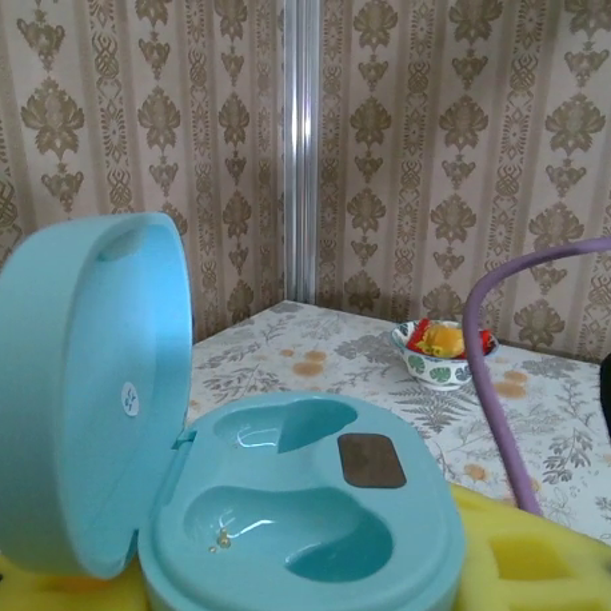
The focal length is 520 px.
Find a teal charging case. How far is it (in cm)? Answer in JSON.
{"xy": [292, 516], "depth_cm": 6.7}
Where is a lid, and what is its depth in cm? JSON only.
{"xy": [79, 396], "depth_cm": 6.4}
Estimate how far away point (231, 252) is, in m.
0.783
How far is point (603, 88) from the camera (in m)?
0.626
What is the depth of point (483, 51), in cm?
68.3
